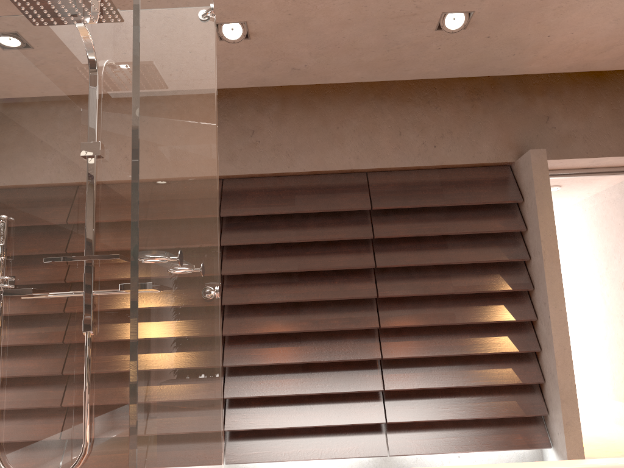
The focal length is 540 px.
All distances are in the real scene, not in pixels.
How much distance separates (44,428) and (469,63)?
2.89m

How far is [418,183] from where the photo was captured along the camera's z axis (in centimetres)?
361

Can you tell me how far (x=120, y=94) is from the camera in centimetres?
200

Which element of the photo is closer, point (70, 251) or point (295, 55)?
point (70, 251)

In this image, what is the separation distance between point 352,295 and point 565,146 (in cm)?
176

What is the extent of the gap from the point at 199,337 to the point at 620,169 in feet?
11.6

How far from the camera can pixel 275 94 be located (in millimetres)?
3702

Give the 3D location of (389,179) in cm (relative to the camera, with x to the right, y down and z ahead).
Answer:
(52, -37, 364)

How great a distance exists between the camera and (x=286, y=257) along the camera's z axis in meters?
3.48

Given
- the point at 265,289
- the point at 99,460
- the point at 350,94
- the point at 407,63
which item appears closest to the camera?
the point at 99,460

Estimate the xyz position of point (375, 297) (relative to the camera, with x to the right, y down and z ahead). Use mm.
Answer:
(400, 400, 3396)

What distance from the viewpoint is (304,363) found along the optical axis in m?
3.42

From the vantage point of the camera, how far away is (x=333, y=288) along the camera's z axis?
11.3 ft

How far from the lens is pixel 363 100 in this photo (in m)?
3.69

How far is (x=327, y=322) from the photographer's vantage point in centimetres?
338

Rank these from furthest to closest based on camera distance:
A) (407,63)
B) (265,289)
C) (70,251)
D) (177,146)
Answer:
(265,289)
(407,63)
(70,251)
(177,146)

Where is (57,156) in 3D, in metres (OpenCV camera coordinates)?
(-0.92, -0.28, 1.96)

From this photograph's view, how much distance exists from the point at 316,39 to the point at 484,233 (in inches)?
65.3

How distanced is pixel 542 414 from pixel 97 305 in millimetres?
2681

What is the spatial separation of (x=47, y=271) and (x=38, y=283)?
0.17ft

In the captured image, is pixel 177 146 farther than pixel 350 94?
No

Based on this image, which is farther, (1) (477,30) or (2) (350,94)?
(2) (350,94)

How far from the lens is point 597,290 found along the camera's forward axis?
12.3 ft
